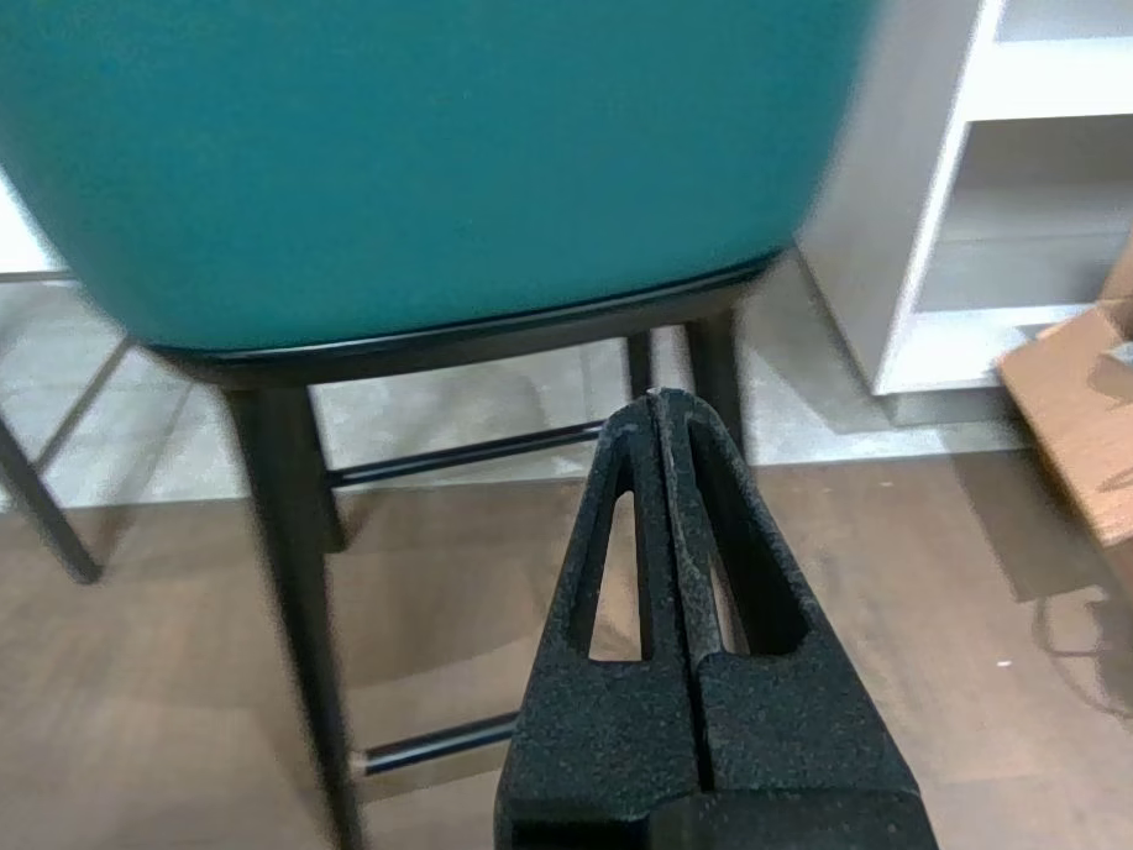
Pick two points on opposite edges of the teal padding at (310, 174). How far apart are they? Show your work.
True size: about 32.0 cm
Endpoints: (9, 174), (819, 174)
Size in the image = 819 - 9 = 810 px
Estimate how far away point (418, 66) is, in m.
0.258
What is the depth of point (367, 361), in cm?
36.0
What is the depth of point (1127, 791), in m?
0.740
